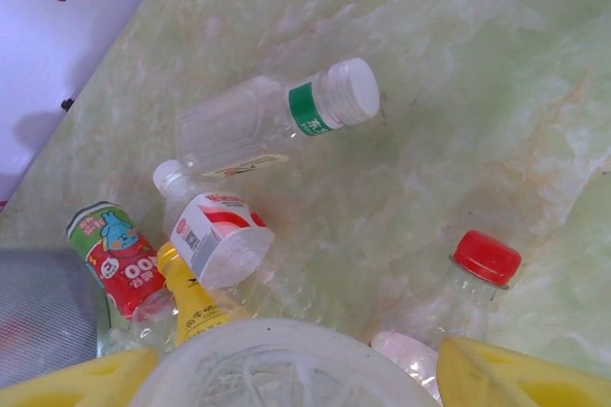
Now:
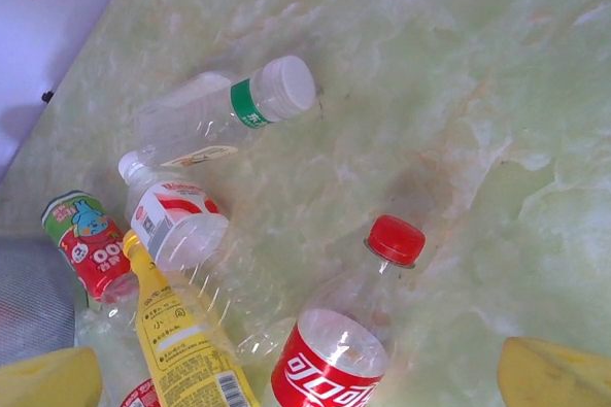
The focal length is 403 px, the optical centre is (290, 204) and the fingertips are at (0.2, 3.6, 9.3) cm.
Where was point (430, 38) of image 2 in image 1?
[513, 39]
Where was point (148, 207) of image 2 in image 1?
[192, 220]
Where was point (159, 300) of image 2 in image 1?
[203, 321]
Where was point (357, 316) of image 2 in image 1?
[433, 342]
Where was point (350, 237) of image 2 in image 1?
[420, 253]
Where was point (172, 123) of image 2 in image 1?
[219, 130]
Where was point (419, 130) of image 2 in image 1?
[501, 138]
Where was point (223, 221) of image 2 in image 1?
[269, 234]
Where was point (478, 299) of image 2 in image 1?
[577, 323]
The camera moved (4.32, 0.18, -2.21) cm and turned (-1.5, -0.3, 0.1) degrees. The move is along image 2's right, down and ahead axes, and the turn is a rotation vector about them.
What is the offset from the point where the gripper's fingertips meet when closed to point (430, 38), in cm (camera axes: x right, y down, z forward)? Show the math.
In image 1: (513, 39)
Lens distortion: small
With the camera's turn undone = (513, 39) rotated by (1.5, 0.3, -0.1) degrees = (518, 26)
Shift in x = 518 − 430 = 88 px
Pixels from centre = 518 − 290 = 228 px
Depth = (focal length × move right − pixels from centre × move ahead) / shift = (403 × 4.32 − 228 × (-2.21)) / 88 = (1740.96 − (-503.88)) / 88 = 2244.84 / 88 = 25.5 cm
Right of the camera = (x − centre x) × depth / focal length = (430 − 290) × 25.5 / 403 = 8.9 cm
Down from the camera = (y − centre y) × depth / focal length = (38 − 204) × 25.5 / 403 = -10.5 cm
From the fingertips = (right, down, depth) − fingertips = (8.9, -10.5, 25.5) − (0.2, 3.6, 9.3) = (8.7, -14.1, 16.2) cm
Would closing now pinch that exact spot? no
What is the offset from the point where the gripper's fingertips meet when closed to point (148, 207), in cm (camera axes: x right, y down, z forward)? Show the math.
In image 1: (192, 220)
Lens distortion: small
With the camera's turn undone = (192, 220) rotated by (1.5, 0.3, -0.1) degrees = (194, 210)
Shift in x = 194 − 148 = 46 px
Pixels from centre = 194 − 290 = -96 px
Depth = (focal length × move right − pixels from centre × move ahead) / shift = (403 × 4.32 − (-96) × (-2.21)) / 46 = (1740.96 − 212.16) / 46 = 1528.8 / 46 = 33.2 cm
Right of the camera = (x − centre x) × depth / focal length = (148 − 290) × 33.2 / 403 = -11.7 cm
Down from the camera = (y − centre y) × depth / focal length = (207 − 204) × 33.2 / 403 = 0.2 cm
From the fingertips = (right, down, depth) − fingertips = (-11.7, 0.2, 33.2) − (0.2, 3.6, 9.3) = (-11.9, -3.4, 23.9) cm
Would closing now pinch that exact spot? no
